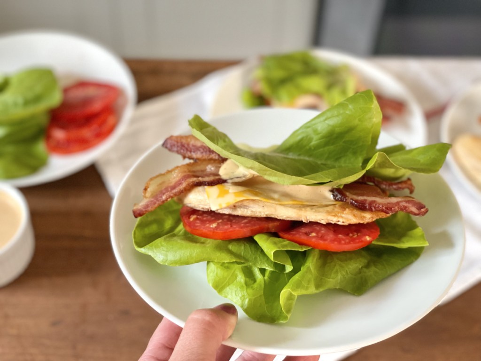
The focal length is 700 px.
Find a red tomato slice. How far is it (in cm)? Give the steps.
Location: (227, 224)
Opposite edges: (182, 222), (288, 227)
Size in the image = sqrt((288 - 182)^2 + (227 - 222)^2) = 106 px
Real size ≈ 6.6 cm
Depth = focal length * real size / size in the image = 700 * 6.6 / 106 = 43.6 cm
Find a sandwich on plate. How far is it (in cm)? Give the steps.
Location: (289, 208)
Opposite edges: (133, 232), (440, 165)
Size in the image = sqrt((440 - 133)^2 + (232 - 165)^2) = 314 px
Real size ≈ 19.6 cm
Depth = focal length * real size / size in the image = 700 * 19.6 / 314 = 43.7 cm
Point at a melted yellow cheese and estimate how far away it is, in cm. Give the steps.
Location: (266, 193)
Opposite edges: (205, 193), (331, 194)
Size in the image = sqrt((331 - 205)^2 + (194 - 193)^2) = 126 px
Real size ≈ 7.8 cm
Depth = focal length * real size / size in the image = 700 * 7.8 / 126 = 43.3 cm
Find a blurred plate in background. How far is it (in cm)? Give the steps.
Location: (366, 76)
Opposite edges: (225, 78), (420, 106)
Size in the image = sqrt((420 - 225)^2 + (106 - 78)^2) = 197 px
Real size ≈ 21.1 cm
Depth = focal length * real size / size in the image = 700 * 21.1 / 197 = 75.0 cm
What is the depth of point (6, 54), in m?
0.811
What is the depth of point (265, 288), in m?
0.423
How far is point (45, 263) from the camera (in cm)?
58.8
